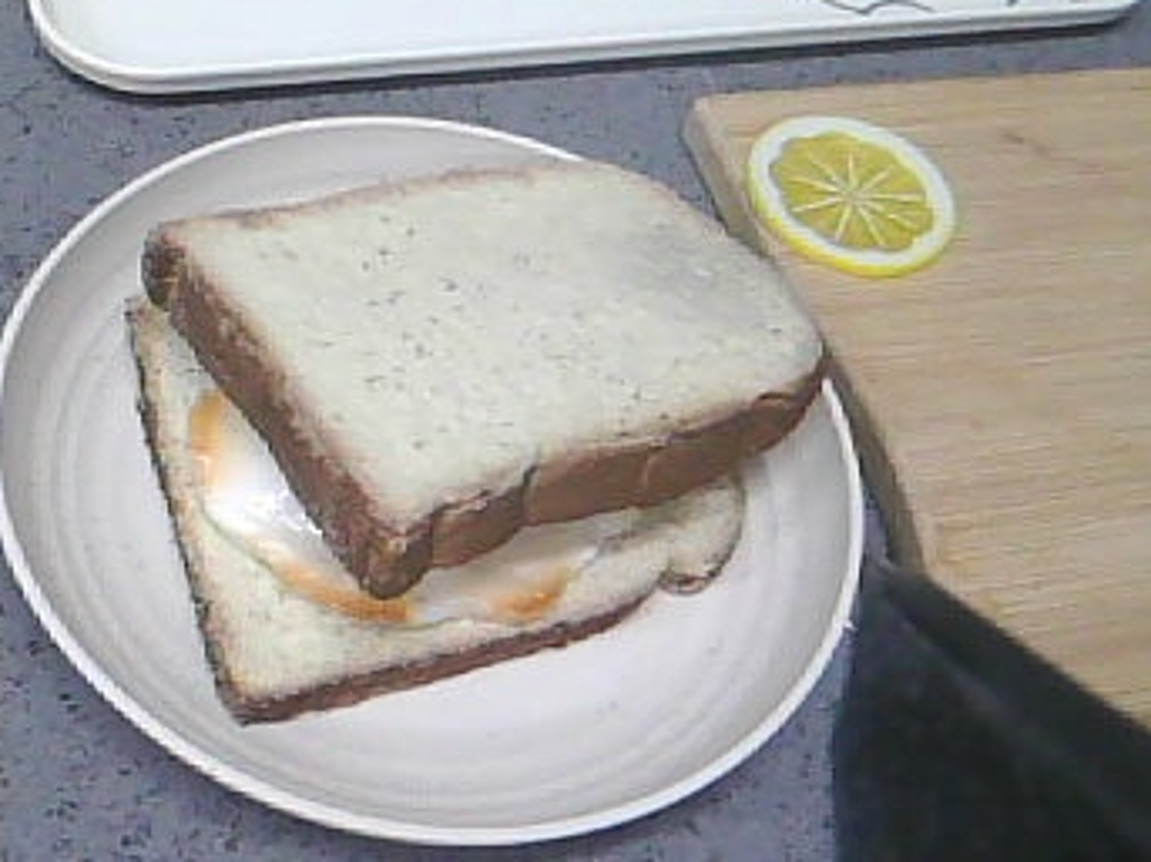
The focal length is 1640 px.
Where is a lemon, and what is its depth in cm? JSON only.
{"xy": [850, 192], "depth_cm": 46.1}
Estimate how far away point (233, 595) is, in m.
0.346
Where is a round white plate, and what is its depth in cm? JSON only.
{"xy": [575, 739], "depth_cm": 35.1}
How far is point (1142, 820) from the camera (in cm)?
7.9
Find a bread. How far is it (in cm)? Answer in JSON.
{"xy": [468, 360], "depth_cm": 34.9}
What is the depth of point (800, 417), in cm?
37.4
